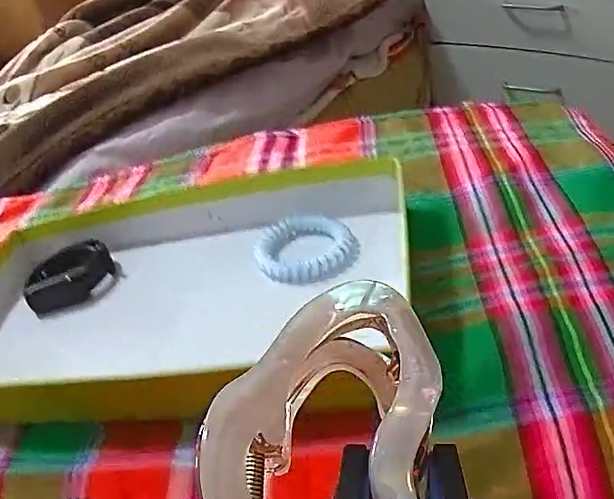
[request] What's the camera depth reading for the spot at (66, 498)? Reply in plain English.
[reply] 21.0 centimeters, roughly.
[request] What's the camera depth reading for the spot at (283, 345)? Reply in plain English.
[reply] 12.8 centimeters, roughly.
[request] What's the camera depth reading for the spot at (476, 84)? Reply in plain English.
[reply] 91.1 centimeters, roughly.
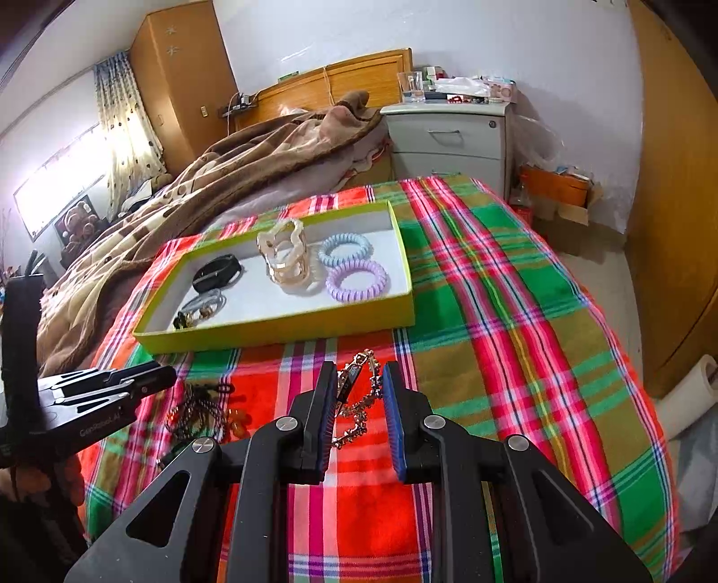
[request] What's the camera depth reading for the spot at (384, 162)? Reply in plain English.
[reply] 88.4 centimeters, roughly.
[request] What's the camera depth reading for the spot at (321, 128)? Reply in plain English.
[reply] 80.4 centimeters, roughly.
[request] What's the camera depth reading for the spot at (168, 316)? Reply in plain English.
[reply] 27.3 centimeters, roughly.
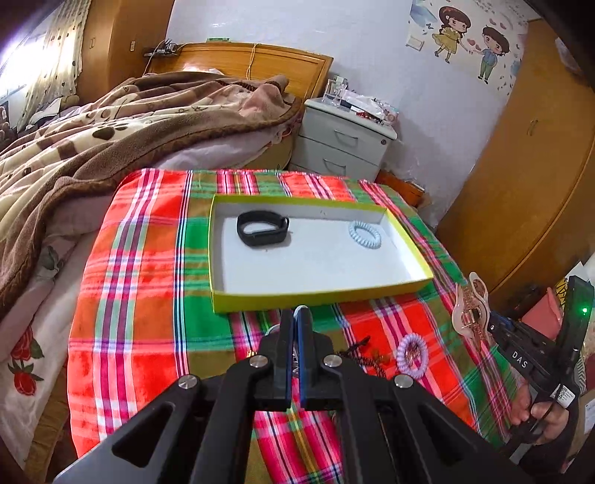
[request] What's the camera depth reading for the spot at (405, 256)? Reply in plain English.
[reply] 32.6 centimeters, roughly.
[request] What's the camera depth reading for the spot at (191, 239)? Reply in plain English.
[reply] 25.5 centimeters, roughly.
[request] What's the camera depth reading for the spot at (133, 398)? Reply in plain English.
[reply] 12.3 centimeters, roughly.
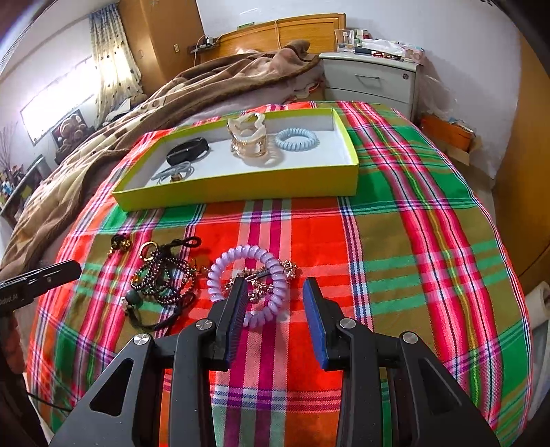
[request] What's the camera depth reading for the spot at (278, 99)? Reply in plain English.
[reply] 66.1 centimeters, roughly.
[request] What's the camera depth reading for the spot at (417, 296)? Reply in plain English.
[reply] 11.4 centimeters, roughly.
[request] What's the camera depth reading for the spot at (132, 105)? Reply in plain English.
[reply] 163.4 centimeters, roughly.
